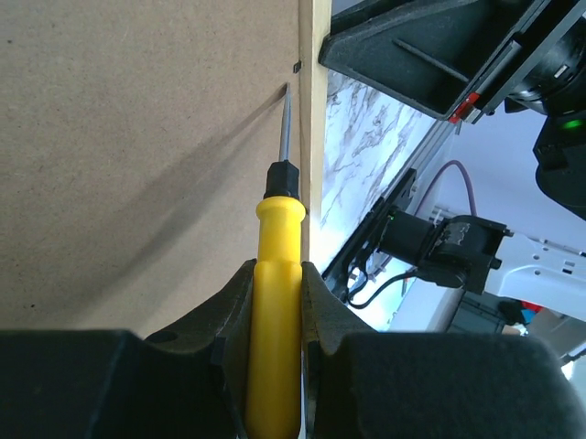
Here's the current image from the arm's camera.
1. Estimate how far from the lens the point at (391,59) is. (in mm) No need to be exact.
181 millimetres.
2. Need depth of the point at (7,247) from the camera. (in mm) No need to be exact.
98 millimetres.
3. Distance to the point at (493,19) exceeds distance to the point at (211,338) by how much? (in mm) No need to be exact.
105 millimetres.
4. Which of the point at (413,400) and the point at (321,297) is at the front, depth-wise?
The point at (413,400).
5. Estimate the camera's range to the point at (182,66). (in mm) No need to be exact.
122 millimetres.
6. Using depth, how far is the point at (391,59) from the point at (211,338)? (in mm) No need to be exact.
166 millimetres.
